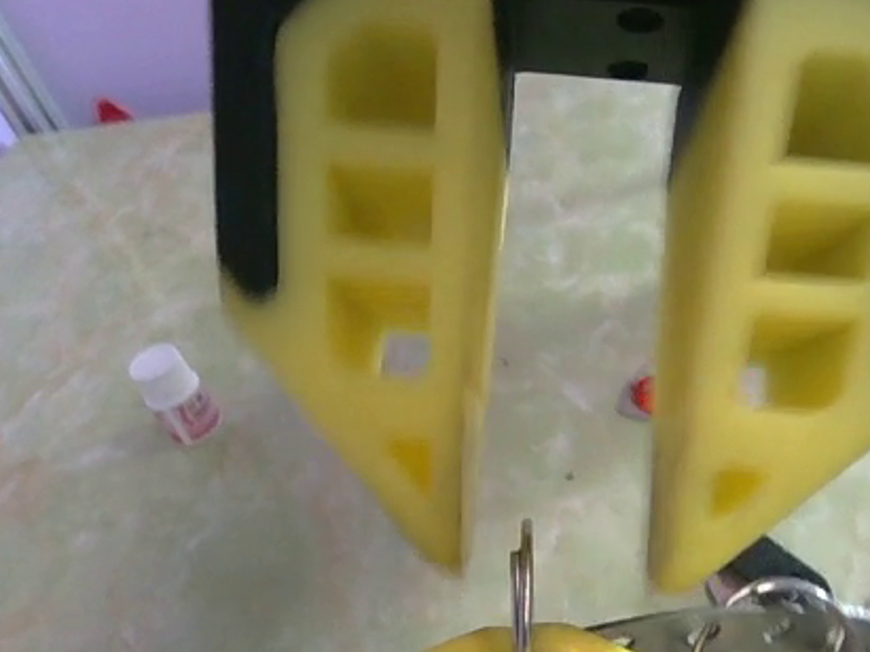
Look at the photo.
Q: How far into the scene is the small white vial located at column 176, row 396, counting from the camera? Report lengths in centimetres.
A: 41.9
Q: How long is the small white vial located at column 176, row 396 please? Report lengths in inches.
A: 2.2
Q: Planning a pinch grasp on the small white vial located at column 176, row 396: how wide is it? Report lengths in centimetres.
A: 2.8
